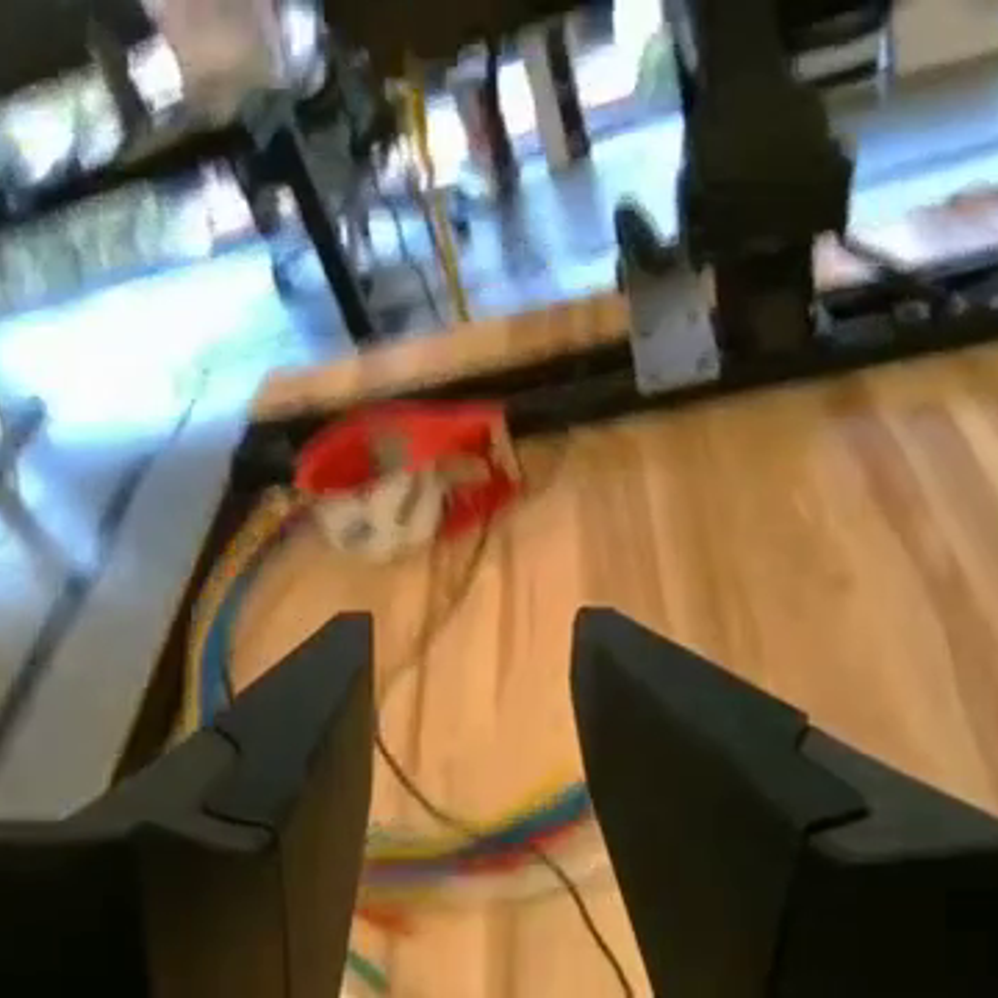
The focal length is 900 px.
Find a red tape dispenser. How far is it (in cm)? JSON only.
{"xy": [408, 475], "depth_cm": 53.3}
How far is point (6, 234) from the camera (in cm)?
194.0
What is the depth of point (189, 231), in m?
3.560
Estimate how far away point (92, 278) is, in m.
3.673
